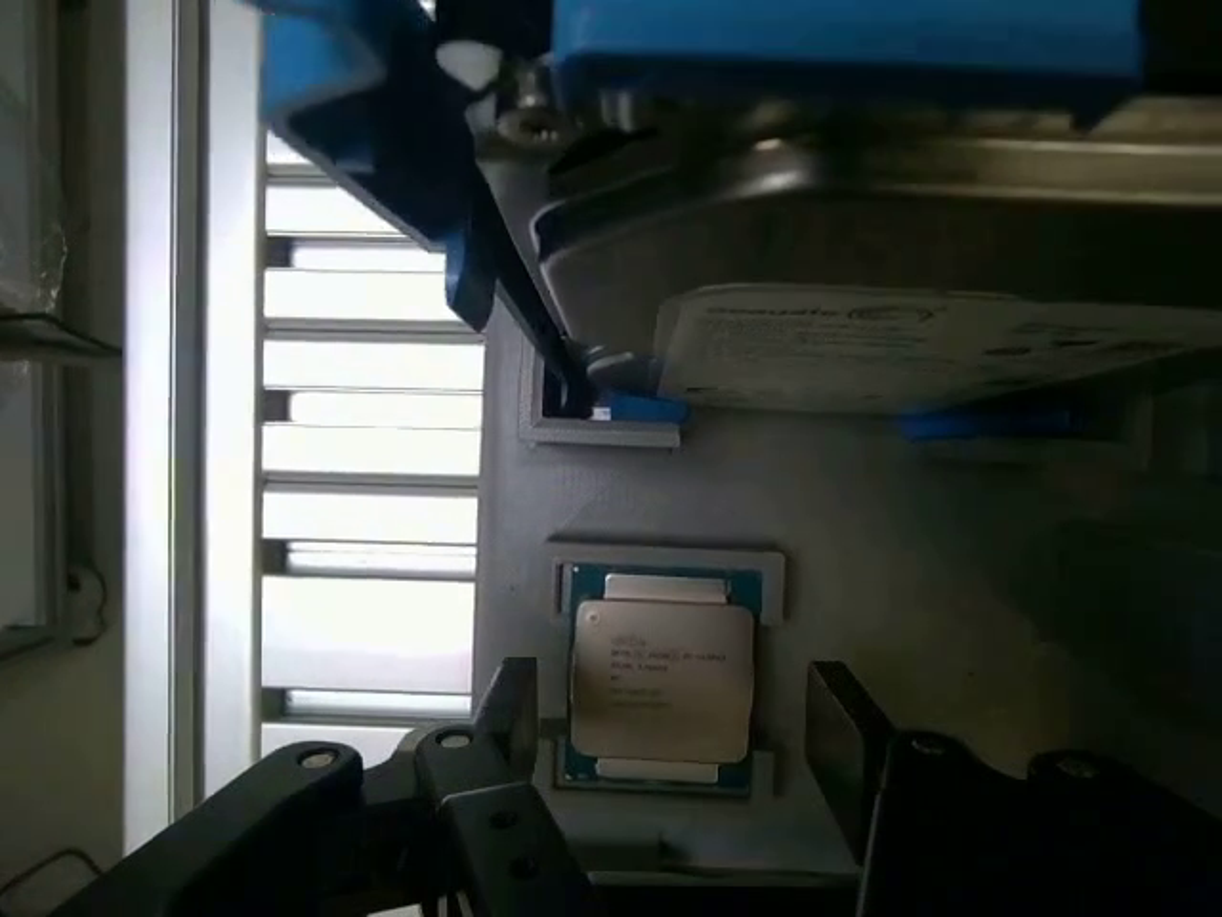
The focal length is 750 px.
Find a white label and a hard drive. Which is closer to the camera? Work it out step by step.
White label: pixel (917, 344), depth ≈ 8.8 cm
Hard drive: pixel (879, 268), depth ≈ 5.8 cm
Depths: 5.8 < 8.8
Closer to the camera: hard drive
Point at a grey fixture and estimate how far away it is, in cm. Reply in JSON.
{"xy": [772, 585], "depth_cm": 17.7}
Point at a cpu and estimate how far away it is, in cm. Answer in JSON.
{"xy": [663, 677], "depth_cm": 17.5}
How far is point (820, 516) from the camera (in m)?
0.186
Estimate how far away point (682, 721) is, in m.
0.175
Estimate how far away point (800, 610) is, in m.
0.187
